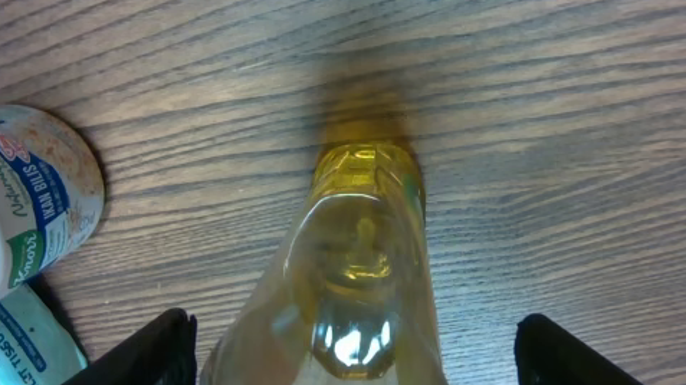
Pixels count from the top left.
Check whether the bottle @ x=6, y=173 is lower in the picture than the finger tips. no
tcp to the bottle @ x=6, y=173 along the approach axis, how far 64 millimetres
